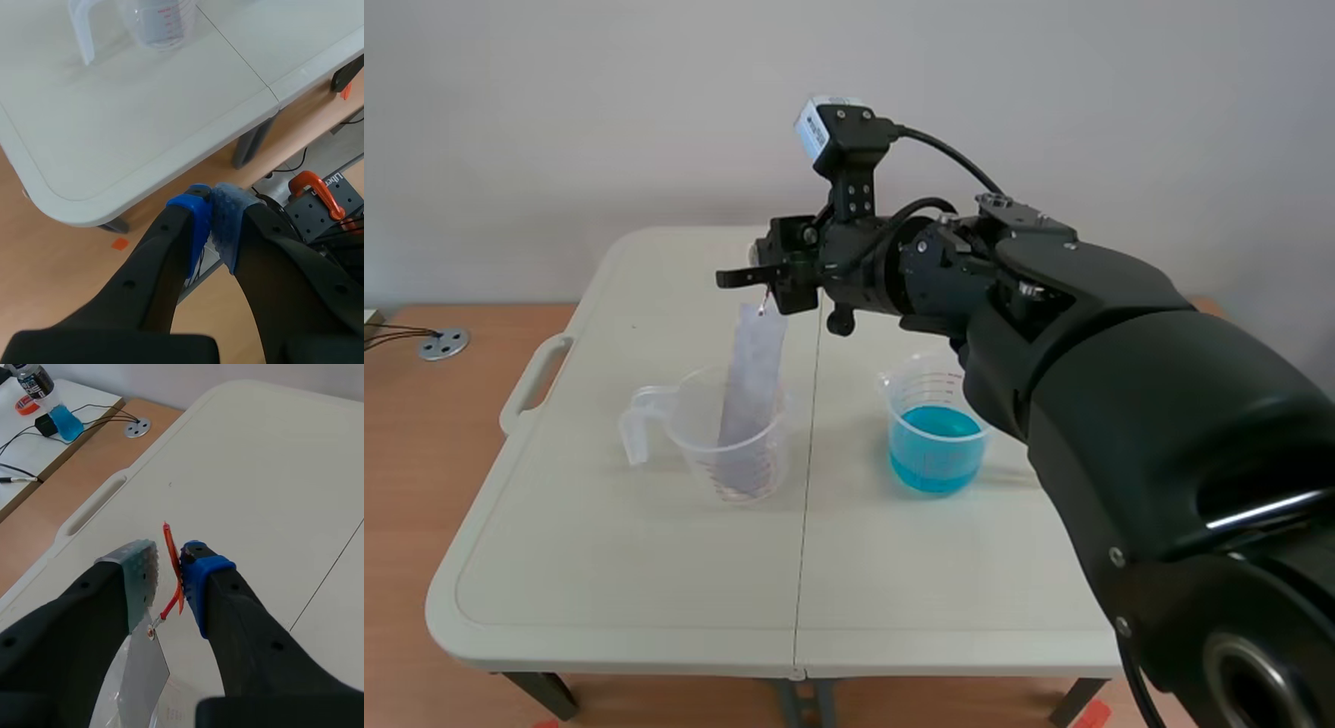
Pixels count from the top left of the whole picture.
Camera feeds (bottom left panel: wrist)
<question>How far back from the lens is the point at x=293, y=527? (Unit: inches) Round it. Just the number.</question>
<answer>11</answer>
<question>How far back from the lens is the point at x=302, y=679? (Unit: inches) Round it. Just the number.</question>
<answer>2</answer>
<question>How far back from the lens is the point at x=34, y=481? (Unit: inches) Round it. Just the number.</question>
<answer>32</answer>
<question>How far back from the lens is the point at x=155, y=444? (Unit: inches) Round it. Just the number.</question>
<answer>16</answer>
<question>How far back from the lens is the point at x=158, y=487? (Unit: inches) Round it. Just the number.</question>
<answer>14</answer>
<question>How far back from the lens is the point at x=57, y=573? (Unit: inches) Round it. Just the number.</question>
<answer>14</answer>
